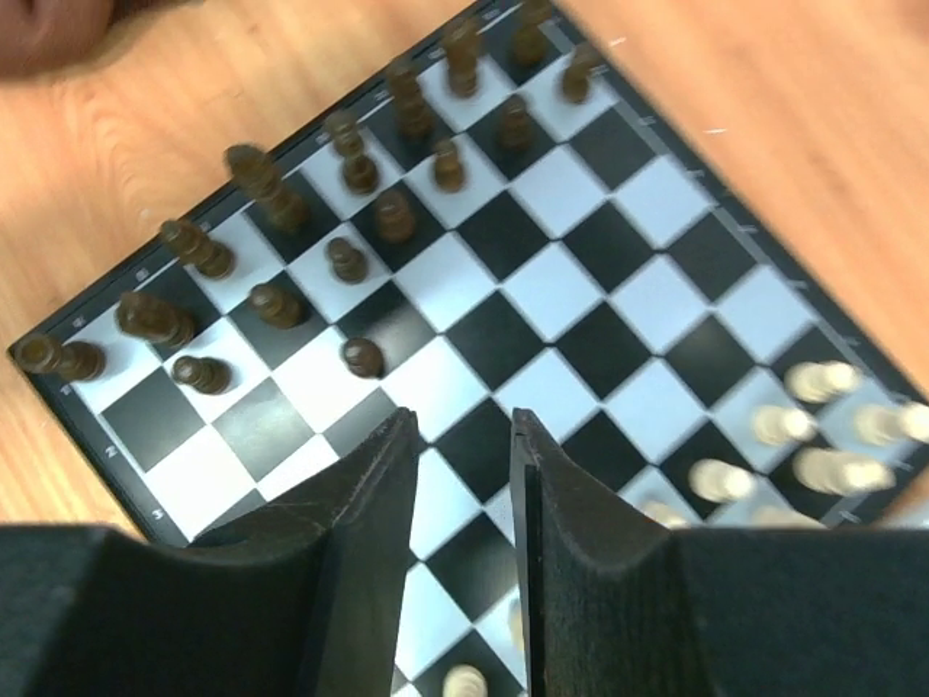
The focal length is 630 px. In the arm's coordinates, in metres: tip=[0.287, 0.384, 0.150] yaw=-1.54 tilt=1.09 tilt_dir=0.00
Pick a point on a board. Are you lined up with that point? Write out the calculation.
Board: pixel (594, 298)
Where the gripper would land, going straight down: (456, 452)
Error right in the picture ≈ 0.057 m
Error up in the picture ≈ 0.063 m
Picture right, in the arm's axes = (cos(yaw), sin(yaw)) = (cos(-1.54), sin(-1.54)) = (0.031, -1.000)
Picture up, in the arm's axes = (-sin(yaw), cos(yaw)) = (1.000, 0.031)
Move = error right * picture right + error up * picture up = 0.057 * (0.031, -1.000) + 0.063 * (1.000, 0.031) = (0.065, -0.055) m
Goal = tip + move = (0.287, 0.384) + (0.065, -0.055) = (0.352, 0.329) m
Distance to move = sqrt(0.065^2 + (-0.055)^2) = 0.085 m
Lined up (within 0.02 m)? 0.085 >= 0.02, so no
